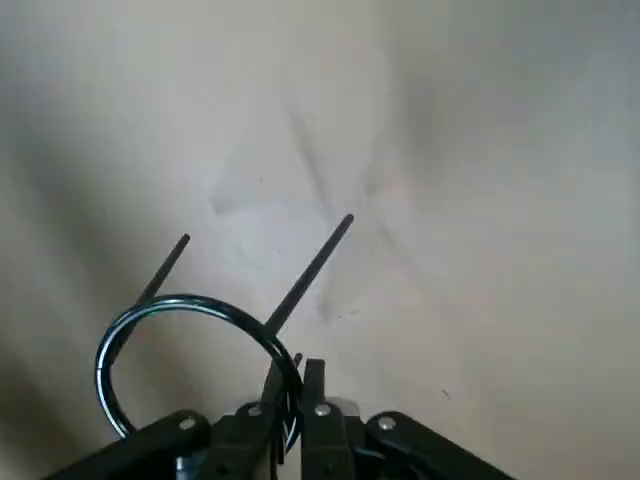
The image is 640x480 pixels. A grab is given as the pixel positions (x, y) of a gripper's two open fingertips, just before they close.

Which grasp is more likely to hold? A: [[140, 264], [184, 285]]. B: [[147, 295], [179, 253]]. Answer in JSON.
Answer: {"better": "A", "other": "slips"}

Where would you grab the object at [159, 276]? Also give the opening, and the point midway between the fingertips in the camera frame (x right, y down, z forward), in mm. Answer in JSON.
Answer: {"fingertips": [[131, 256], [195, 286]], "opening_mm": 54, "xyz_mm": [-122, 23, 298]}

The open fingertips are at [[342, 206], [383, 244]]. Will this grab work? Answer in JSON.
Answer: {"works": false, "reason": "misses"}

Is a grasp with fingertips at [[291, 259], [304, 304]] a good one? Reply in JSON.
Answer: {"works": true}

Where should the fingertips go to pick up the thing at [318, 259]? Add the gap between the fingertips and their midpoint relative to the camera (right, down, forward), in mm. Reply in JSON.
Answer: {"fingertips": [[280, 255], [332, 299]], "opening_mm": 50, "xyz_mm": [-10, 26, 282]}

